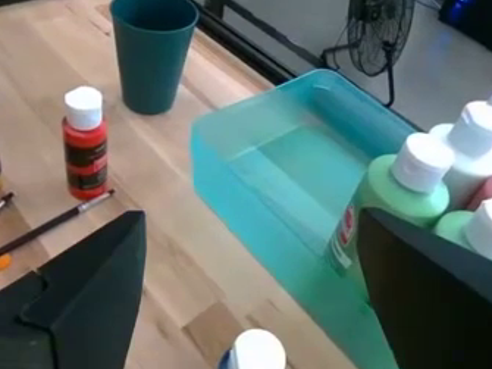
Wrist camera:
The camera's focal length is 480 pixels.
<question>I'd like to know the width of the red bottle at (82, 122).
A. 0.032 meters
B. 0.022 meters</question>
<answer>A</answer>
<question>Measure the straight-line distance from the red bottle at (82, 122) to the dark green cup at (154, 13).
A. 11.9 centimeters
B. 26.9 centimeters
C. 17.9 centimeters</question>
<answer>C</answer>
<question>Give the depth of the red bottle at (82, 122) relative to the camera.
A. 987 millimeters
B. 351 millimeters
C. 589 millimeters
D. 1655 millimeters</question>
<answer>B</answer>
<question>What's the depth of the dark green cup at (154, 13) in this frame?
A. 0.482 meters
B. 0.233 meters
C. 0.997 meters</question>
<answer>A</answer>
